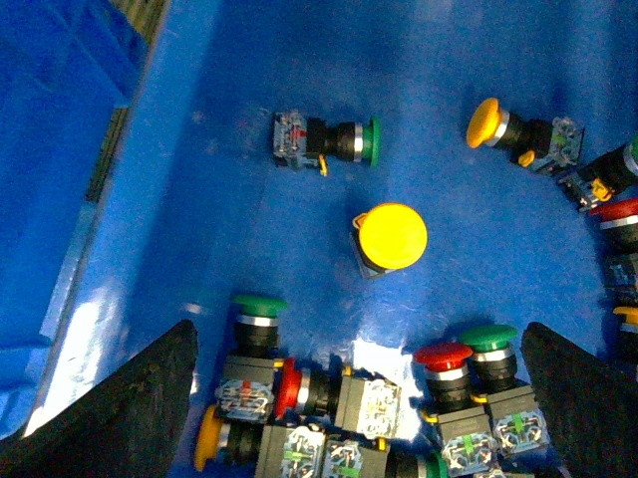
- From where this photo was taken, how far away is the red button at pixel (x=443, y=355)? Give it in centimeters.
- 23.8 centimetres, roughly.
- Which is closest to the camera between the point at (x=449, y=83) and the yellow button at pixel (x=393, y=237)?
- That's the yellow button at pixel (x=393, y=237).
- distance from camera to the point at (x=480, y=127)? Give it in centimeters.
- It's roughly 27.6 centimetres from the lens.
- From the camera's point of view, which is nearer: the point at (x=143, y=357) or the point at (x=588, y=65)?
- It looks like the point at (x=143, y=357) is nearer.
